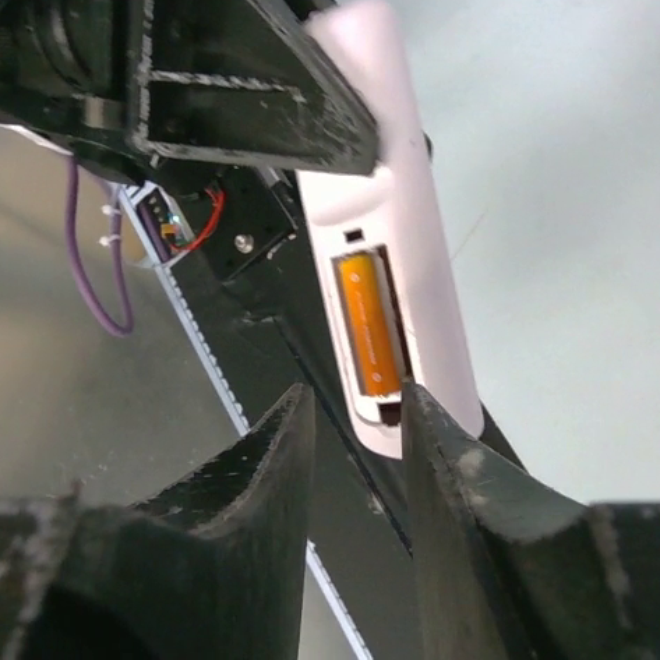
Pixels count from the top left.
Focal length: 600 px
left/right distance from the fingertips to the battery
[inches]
0.2 inches to the right
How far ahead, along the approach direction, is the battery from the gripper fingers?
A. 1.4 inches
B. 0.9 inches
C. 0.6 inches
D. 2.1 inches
A
